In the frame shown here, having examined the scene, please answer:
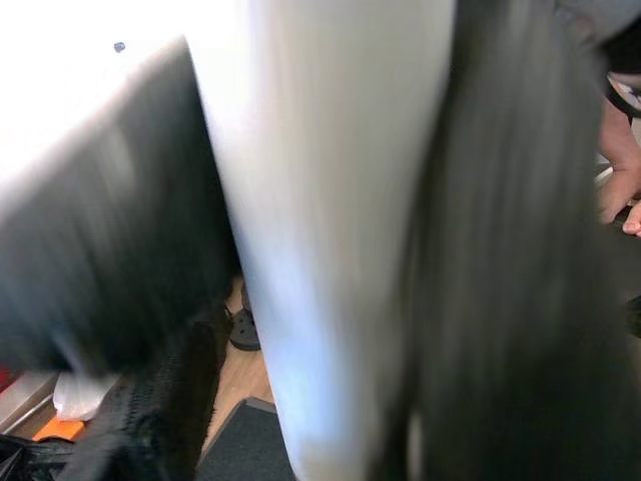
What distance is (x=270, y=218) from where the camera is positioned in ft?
0.199

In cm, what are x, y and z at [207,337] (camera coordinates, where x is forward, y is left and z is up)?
(7.7, 2.2, -1.9)

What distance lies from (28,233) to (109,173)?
0.013 m

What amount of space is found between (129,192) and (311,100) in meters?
0.031

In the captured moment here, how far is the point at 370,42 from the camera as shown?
5.4 cm

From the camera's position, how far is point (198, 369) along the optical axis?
7.5 cm

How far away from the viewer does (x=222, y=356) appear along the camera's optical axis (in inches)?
3.51

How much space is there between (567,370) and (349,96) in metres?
0.051

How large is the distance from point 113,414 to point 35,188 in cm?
3.6

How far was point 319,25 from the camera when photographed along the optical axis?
5.5 centimetres

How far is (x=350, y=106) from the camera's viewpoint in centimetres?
5.9

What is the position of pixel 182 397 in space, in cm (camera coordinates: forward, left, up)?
(7.0, 2.4, -2.7)

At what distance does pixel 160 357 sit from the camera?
0.230 ft

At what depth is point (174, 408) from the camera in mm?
67

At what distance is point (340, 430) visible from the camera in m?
0.075

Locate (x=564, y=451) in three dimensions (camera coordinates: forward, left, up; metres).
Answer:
(0.063, -0.038, -0.033)
